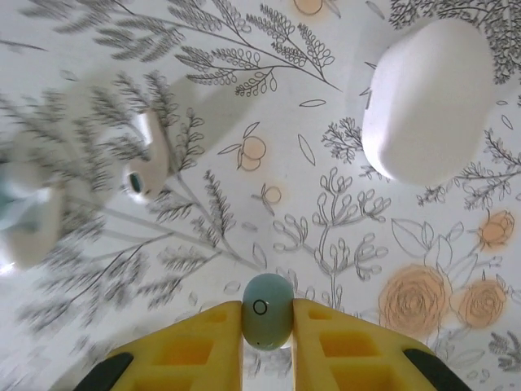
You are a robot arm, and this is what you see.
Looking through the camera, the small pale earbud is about 3.4 in away.
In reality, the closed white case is 1.7 in wide.
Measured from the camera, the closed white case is 4.3 in away.
